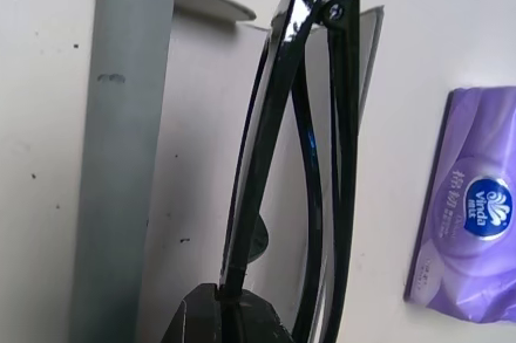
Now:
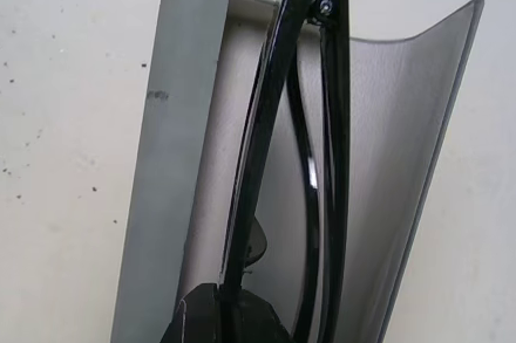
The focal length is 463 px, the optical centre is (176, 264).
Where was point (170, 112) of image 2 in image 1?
[127, 96]
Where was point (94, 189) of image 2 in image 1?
[33, 175]
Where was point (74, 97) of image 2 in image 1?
[4, 79]
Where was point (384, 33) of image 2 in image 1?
hidden
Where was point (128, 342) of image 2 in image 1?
[100, 324]
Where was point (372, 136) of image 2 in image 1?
hidden
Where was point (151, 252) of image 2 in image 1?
[117, 234]
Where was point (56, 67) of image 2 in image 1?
out of view
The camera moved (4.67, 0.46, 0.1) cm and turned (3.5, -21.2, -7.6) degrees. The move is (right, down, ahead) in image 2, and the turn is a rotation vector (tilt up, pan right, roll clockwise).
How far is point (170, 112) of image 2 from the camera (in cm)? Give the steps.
Match in image 1: (127, 96)
Lens distortion: small
Without the rotation = (127, 96) rotated by (-3.5, 21.2, 7.6) degrees = (322, 128)
Shift in x = 322 - 170 = 152 px
Pixels from centre = 322 - 176 = 146 px
Depth = (focal length * move right - pixels from centre * move ahead) / shift = (463 * 4.67 - 146 * 0.1) / 152 = (2162.21 - 14.6) / 152 = 2147.61 / 152 = 14.1 cm
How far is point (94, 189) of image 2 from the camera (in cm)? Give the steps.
Match in image 1: (33, 175)
Lens distortion: small
Without the rotation = (33, 175) rotated by (-3.5, 21.2, 7.6) degrees = (219, 201)
Shift in x = 219 - 94 = 125 px
Pixels from centre = 219 - 176 = 43 px
Depth = (focal length * move right - pixels from centre * move ahead) / shift = (463 * 4.67 - 43 * 0.1) / 125 = (2162.21 - 4.3) / 125 = 2157.91 / 125 = 17.3 cm
